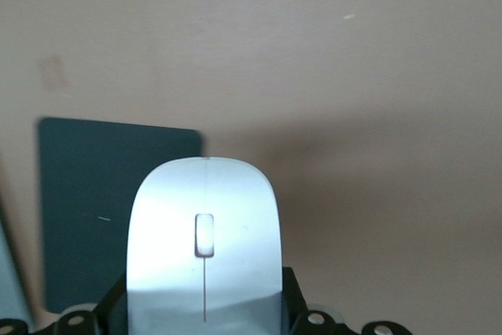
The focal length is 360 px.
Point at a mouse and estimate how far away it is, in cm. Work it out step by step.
Location: (204, 265)
Edges: (127, 261), (281, 261)
Apparent size = 281 - 127 = 154 px
Physical size: about 5.8 cm
Distance = focal length * physical size / apparent size = 360 * 5.8 / 154 = 13.6 cm
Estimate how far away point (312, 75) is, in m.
0.301
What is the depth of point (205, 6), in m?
0.300
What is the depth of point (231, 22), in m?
0.300
